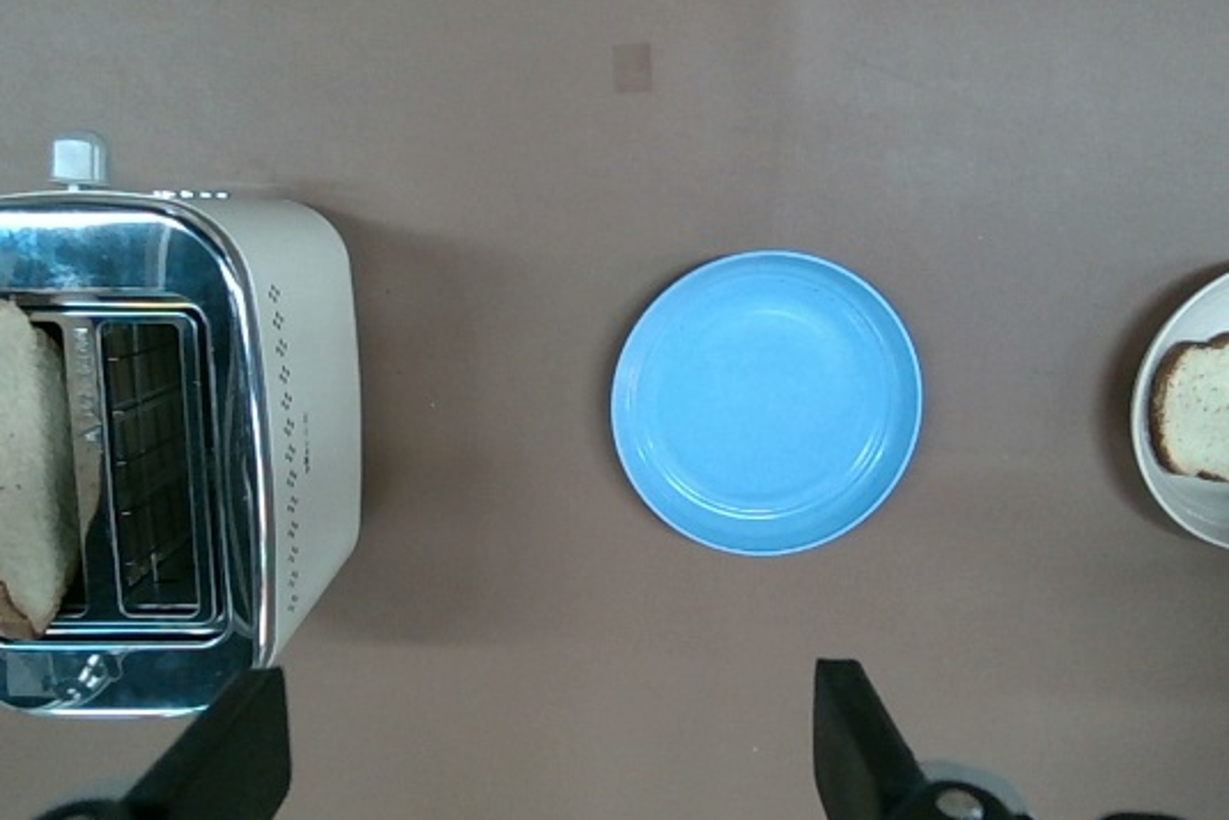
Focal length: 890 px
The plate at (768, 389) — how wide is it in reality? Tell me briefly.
My estimate is 0.20 m.
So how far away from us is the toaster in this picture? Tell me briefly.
Approximately 0.39 m.
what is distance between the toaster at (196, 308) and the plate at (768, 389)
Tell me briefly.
I get 0.35 m.
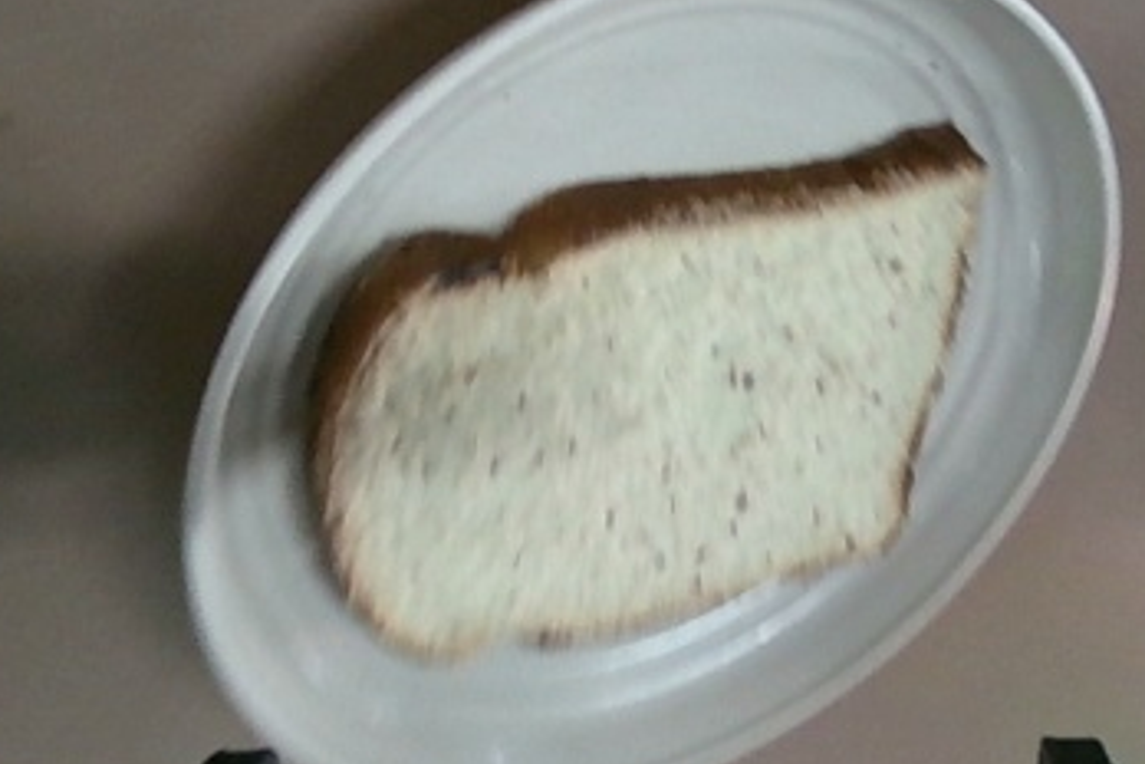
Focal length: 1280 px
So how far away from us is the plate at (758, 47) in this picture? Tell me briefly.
Approximately 0.23 m.
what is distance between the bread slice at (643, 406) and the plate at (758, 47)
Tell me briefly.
I get 0.07 m.
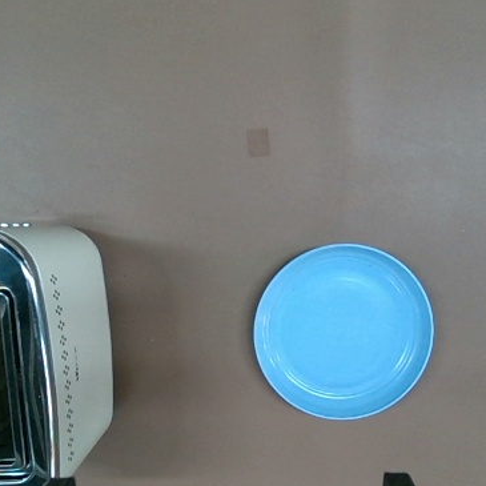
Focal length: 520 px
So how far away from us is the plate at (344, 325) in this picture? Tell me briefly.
Approximately 0.58 m.
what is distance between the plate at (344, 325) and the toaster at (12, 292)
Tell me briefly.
I get 0.34 m.
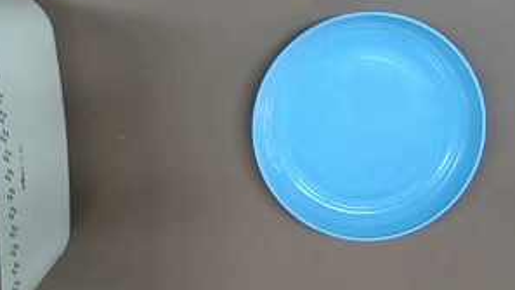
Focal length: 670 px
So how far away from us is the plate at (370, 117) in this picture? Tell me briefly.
Approximately 0.59 m.
